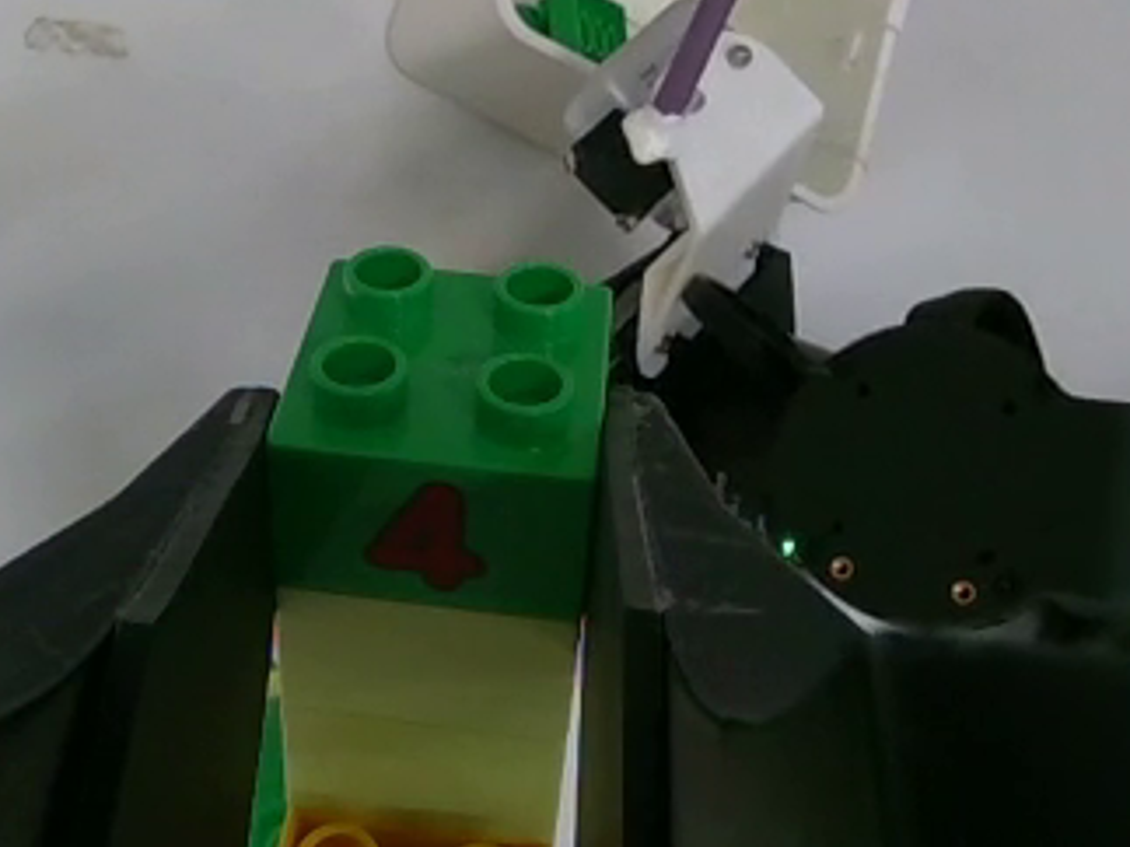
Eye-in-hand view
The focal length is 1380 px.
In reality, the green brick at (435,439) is 3.1 centimeters wide.
